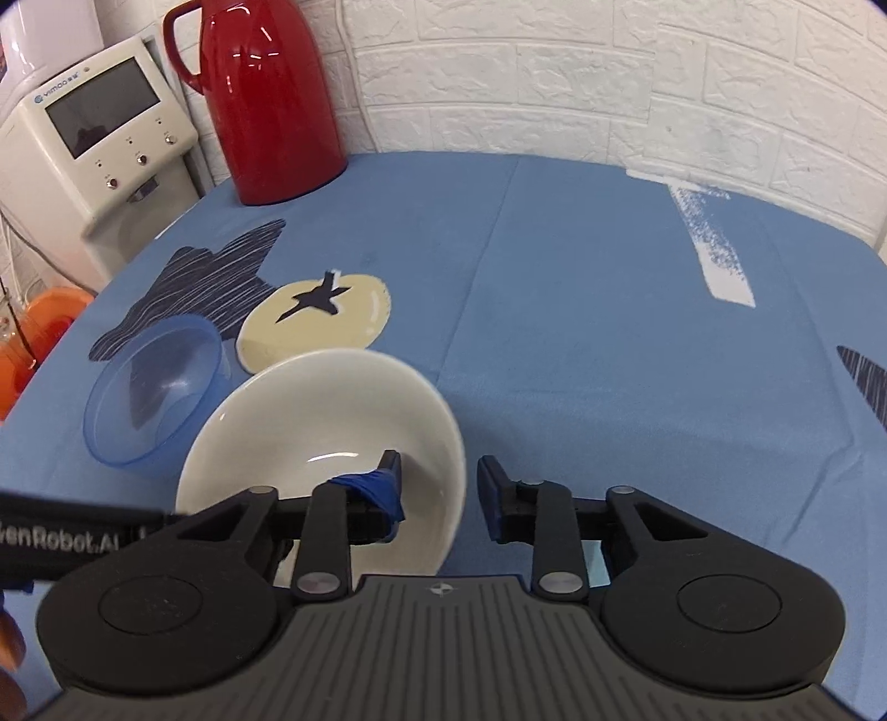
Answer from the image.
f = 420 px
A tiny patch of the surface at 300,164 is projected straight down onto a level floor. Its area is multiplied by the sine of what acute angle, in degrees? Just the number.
11
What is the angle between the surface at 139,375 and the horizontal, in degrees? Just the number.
88
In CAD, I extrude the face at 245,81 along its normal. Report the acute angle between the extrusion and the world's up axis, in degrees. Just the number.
82
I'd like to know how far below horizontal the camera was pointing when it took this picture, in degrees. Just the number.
49
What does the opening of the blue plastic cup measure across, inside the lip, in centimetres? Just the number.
10
